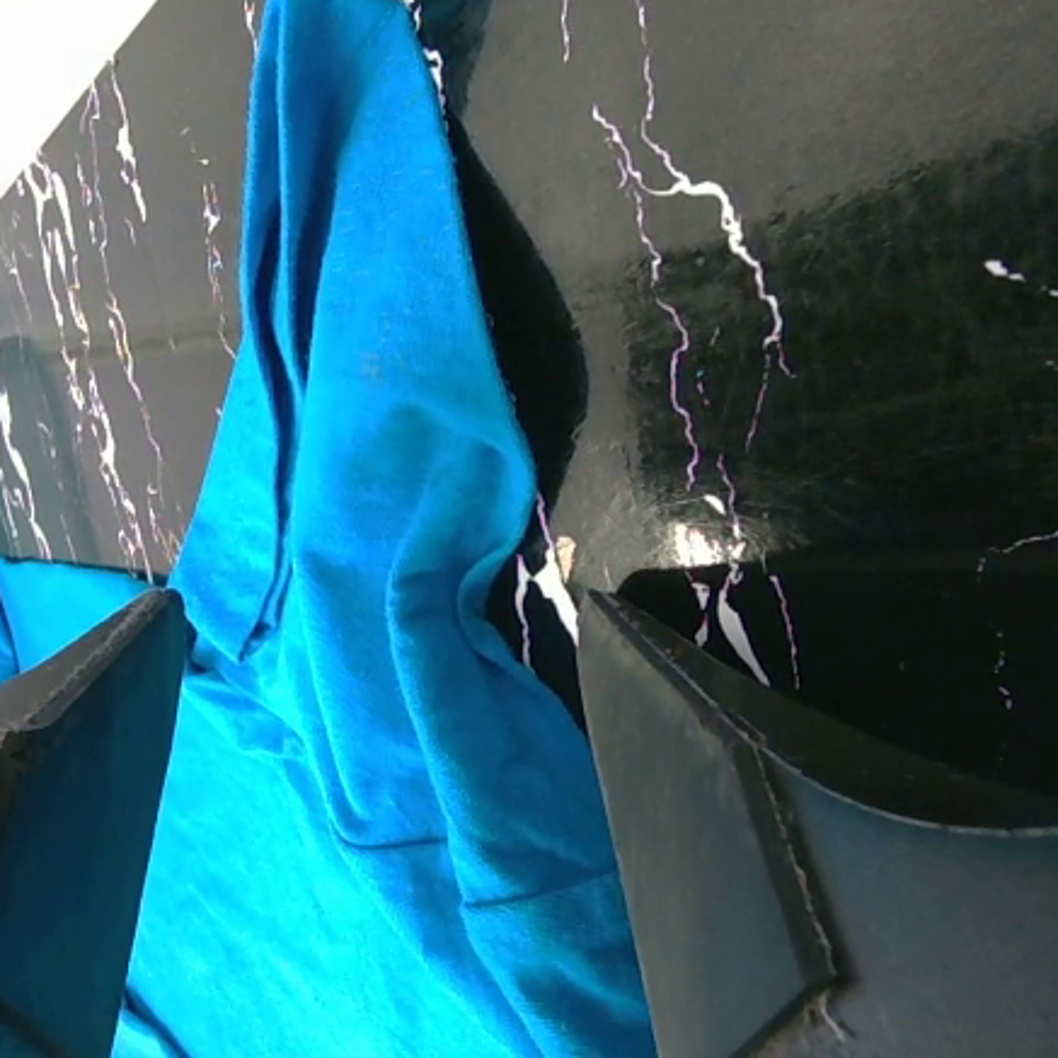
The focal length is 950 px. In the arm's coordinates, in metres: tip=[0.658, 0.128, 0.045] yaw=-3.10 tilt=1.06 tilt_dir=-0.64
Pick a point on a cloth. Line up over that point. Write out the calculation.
Cloth: at (383, 865)
Where the gripper would land: (488, 578)
Offset right in the picture ≈ -0.018 m
Offset up in the picture ≈ -0.065 m
Picture right, in the arm's axes = (cos(yaw), sin(yaw)) = (cos(-3.10), sin(-3.10)) = (-0.999, -0.042)
Picture up, in the arm's axes = (-sin(yaw), cos(yaw)) = (0.042, -0.999)
Move = offset right × picture right + offset up × picture up = -0.018 × (-0.999, -0.042) + (-0.065) × (0.042, -0.999) = (0.015, 0.066) m
Goal = tip + move = (0.658, 0.128) + (0.015, 0.066) = (0.673, 0.194) m
Length of the move = √(0.015² + 0.066²) = 0.068 m
Lined up before moving (within 0.02 m)? 0.068 ≥ 0.02, so no
